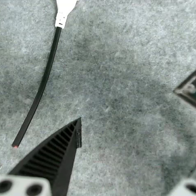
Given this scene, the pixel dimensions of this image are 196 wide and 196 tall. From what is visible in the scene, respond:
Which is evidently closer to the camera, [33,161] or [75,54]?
[33,161]

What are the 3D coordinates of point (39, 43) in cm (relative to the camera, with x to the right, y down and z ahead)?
(-6.0, -5.7, 19.0)

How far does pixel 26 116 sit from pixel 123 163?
0.356 feet

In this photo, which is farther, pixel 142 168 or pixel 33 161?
pixel 142 168

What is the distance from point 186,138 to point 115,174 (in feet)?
0.260

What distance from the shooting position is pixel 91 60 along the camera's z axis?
19.0 centimetres

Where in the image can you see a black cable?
[43,84]

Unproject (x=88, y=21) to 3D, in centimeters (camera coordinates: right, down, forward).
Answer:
(-1.0, -8.0, 19.3)

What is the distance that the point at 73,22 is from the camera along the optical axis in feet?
0.632

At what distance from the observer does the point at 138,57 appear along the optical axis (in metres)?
0.191

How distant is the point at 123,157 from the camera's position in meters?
0.185

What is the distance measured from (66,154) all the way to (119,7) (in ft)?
0.534

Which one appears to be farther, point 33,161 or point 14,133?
point 14,133

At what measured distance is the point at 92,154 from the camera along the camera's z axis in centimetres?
18.4

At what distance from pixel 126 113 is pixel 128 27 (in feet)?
0.295

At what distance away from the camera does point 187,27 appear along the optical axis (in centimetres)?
19.5

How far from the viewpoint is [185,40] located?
194 millimetres

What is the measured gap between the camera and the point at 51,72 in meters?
0.188
